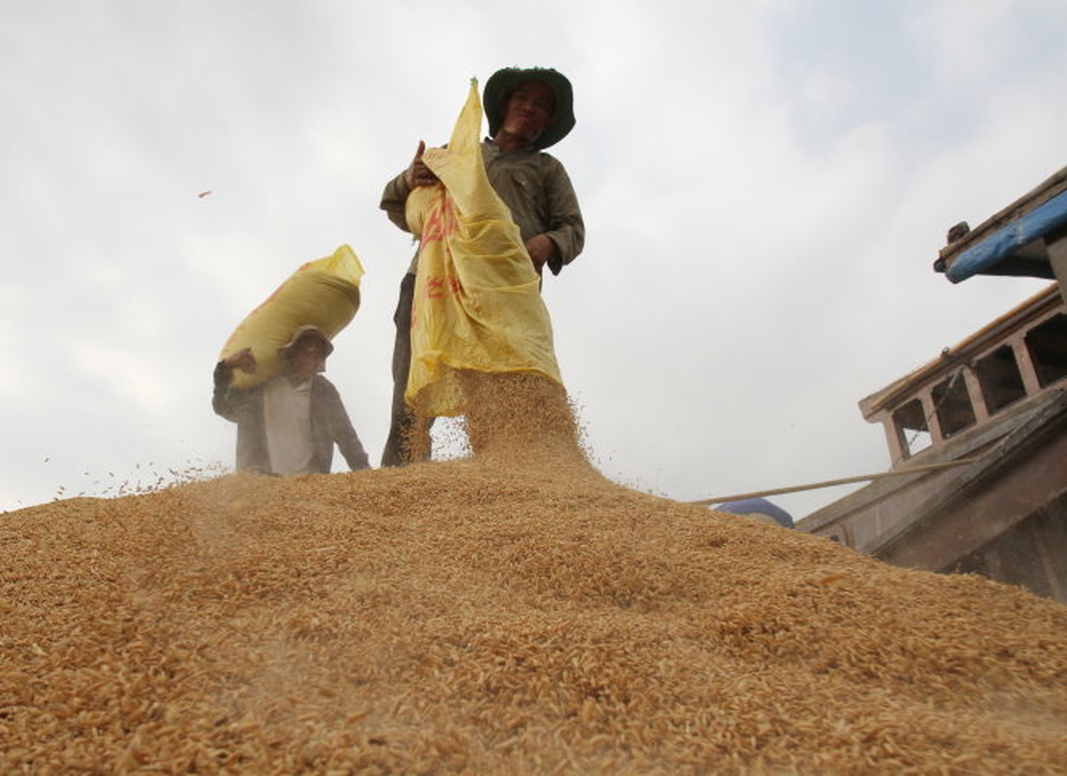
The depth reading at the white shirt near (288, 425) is 4.6 metres.
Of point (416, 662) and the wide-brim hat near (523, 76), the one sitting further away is the wide-brim hat near (523, 76).
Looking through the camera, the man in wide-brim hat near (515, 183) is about 4.1 metres away.
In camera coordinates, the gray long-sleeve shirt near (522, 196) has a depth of 4.1 metres.
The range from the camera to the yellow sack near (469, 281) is 3.8 metres.
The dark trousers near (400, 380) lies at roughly 4.0 metres from the camera.
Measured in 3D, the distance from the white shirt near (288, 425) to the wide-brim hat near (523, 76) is 1.7 metres.
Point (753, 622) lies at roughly 2.4 metres from the camera.
